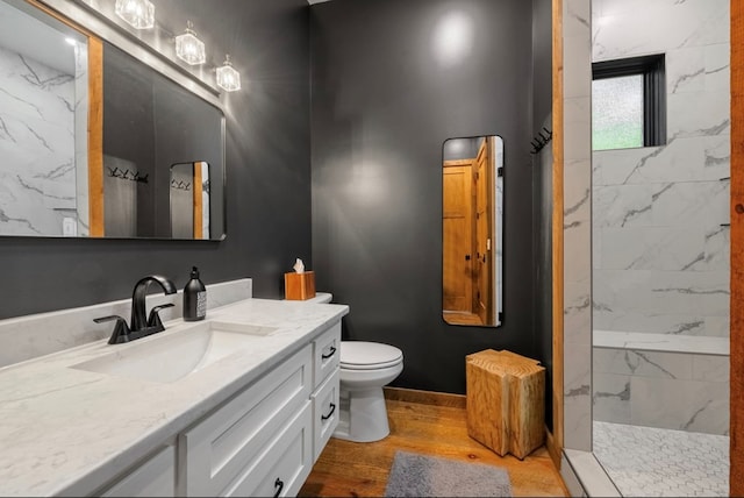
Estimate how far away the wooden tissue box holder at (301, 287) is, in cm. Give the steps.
Opposite edges: (284, 285), (315, 285)
Real size ≈ 18.0 cm
Size in the image = 315 - 284 = 31 px
Focal length ≈ 330 px
Distance = focal length × real size / size in the image = 330 × 18.0 / 31 = 191.6 cm
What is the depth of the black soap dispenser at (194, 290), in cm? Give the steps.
Opposite edges: (196, 266), (194, 321)
Real size ≈ 19.1 cm
Size in the image = √((196 - 194)² + (321 - 266)²) = 55 px
Distance = focal length × real size / size in the image = 330 × 19.1 / 55 = 114.6 cm
